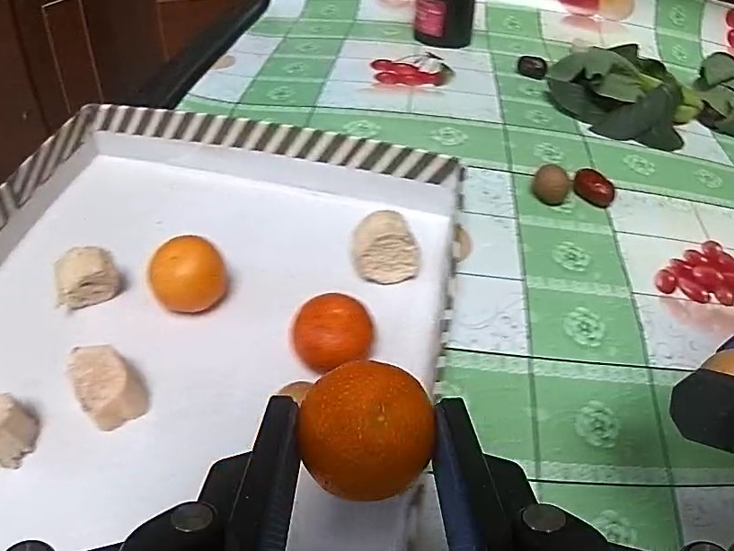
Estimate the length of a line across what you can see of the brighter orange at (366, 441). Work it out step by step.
True span ≈ 3.0 cm
Endpoints: (366, 360), (366, 501)
Apparent span = 501 - 360 = 141 px
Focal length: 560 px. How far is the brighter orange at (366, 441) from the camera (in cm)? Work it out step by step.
Depth = focal length * true span / apparent span = 560 * 3.0 / 141 = 11.9 cm
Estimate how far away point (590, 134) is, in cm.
37.5
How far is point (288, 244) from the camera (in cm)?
27.2
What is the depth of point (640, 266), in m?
0.277
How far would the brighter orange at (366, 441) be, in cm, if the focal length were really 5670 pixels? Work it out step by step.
Depth = focal length * true span / apparent span = 5670 * 3.0 / 141 = 120.6 cm
